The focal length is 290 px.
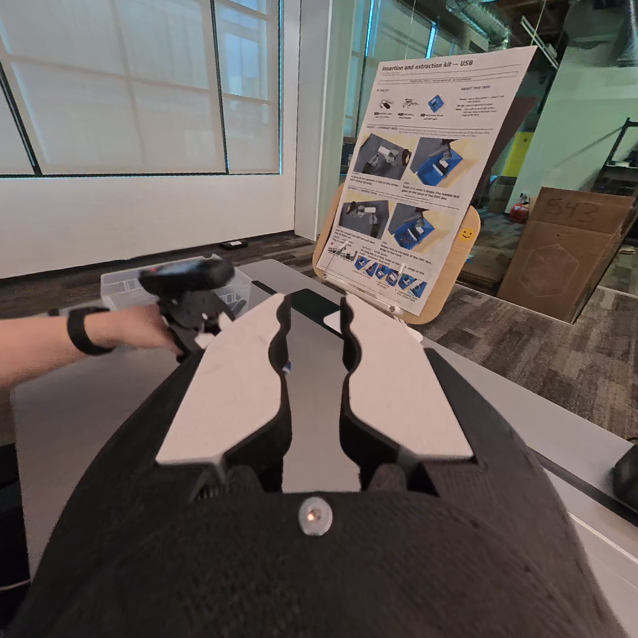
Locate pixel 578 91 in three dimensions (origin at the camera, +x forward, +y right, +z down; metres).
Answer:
(4.844, 4.396, -3.867)

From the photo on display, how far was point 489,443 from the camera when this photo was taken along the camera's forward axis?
0.07 m

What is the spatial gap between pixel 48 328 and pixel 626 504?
2.662ft

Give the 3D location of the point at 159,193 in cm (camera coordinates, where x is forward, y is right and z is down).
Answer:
(270.5, -149.4, -118.0)

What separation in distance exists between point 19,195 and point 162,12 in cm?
179.8

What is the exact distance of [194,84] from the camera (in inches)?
102.19

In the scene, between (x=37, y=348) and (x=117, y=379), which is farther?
(x=117, y=379)

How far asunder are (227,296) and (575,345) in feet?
8.21

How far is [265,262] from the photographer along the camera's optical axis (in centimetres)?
109.1

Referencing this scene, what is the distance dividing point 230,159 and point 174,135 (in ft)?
1.92

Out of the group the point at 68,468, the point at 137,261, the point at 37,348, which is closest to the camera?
the point at 37,348

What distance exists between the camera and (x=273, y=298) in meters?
0.12

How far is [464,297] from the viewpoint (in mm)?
2637

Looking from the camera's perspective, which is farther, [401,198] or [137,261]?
[137,261]

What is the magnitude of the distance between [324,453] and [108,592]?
1.466ft

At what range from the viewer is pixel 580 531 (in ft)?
1.27

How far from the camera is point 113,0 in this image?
6.719ft

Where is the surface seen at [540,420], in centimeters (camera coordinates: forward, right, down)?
(54.2, 41.0, 18.7)

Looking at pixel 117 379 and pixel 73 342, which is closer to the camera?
pixel 73 342

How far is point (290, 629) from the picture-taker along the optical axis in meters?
0.04

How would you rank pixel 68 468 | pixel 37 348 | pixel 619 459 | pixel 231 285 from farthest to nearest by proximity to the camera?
pixel 231 285 → pixel 619 459 → pixel 68 468 → pixel 37 348

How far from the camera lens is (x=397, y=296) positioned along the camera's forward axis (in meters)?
0.58

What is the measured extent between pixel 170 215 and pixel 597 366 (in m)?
3.66
